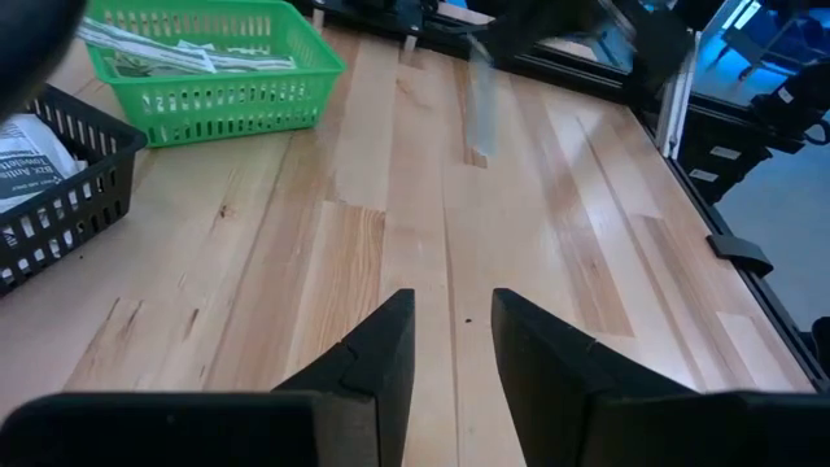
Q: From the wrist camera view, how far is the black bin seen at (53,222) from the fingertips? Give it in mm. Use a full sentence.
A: The black bin seen at (53,222) is located 196 mm from the end effector's fingertips.
